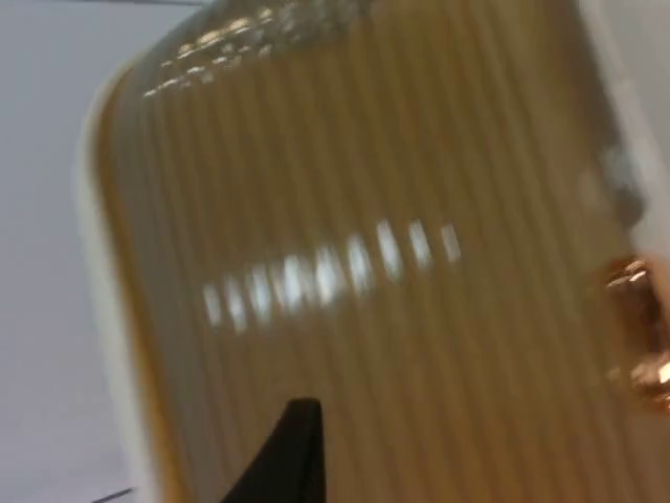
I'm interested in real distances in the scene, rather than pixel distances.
The straight-line distance between the spot at pixel (x=54, y=270) and the spot at pixel (x=73, y=347) is 2.3 in.
The scene depth at the spot at pixel (x=80, y=268) is 19.5 in.
The spot at pixel (x=75, y=23) appears at a camera distance of 21.1 in.
Along the camera's viewing axis, the spot at pixel (x=73, y=347) is 18.9 in out.
Measured from the camera, the spot at pixel (x=41, y=451) is 18.0 in away.
The range from the camera to the spot at pixel (x=54, y=270) is 19.0 in.
